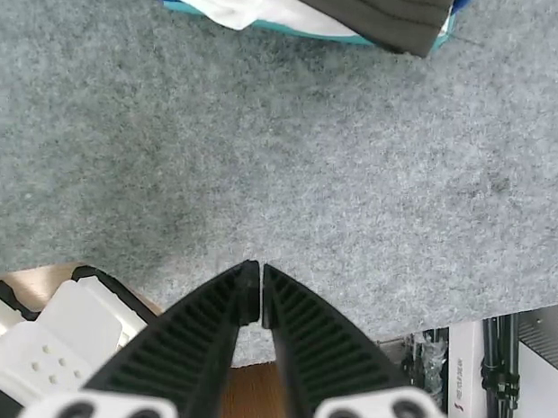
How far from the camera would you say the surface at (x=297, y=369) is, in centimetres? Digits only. 8.8
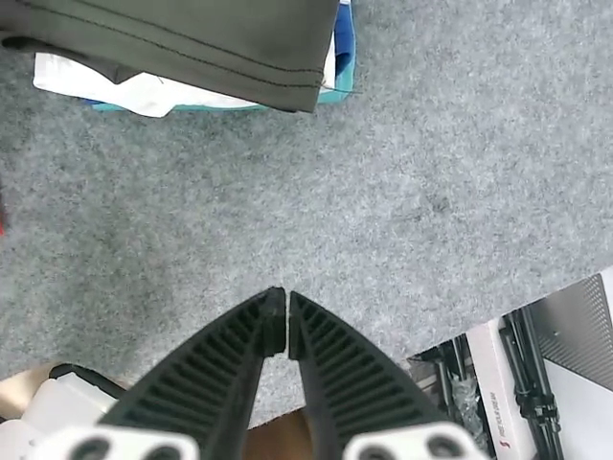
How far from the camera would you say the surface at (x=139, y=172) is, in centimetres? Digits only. 25.1
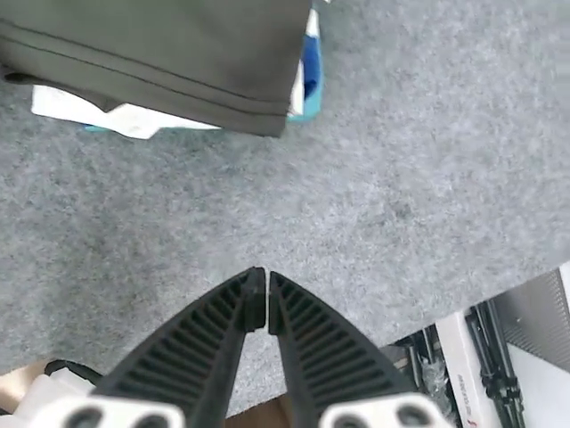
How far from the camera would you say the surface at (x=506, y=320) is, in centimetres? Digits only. 106.3
